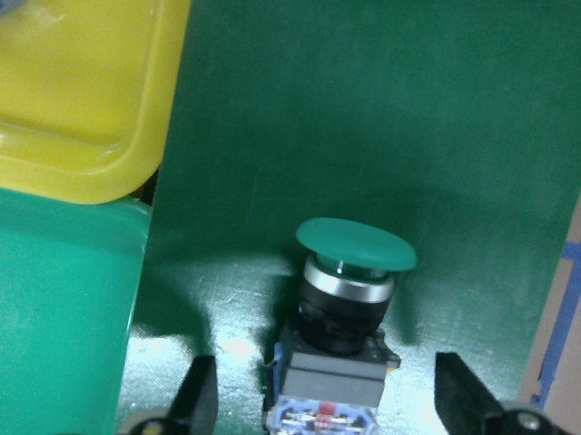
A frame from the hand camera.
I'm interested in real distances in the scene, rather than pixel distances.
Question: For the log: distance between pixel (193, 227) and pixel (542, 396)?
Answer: That's roughly 9.3 inches.

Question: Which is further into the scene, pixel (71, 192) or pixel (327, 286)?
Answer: Pixel (71, 192) is farther.

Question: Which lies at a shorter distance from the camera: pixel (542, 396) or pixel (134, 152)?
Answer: Pixel (134, 152) is in front.

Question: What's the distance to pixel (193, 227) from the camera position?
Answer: Estimated at 5.8 inches.

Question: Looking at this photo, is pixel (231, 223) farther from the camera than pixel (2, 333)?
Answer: no

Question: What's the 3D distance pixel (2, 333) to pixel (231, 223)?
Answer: Looks like 6.1 inches.

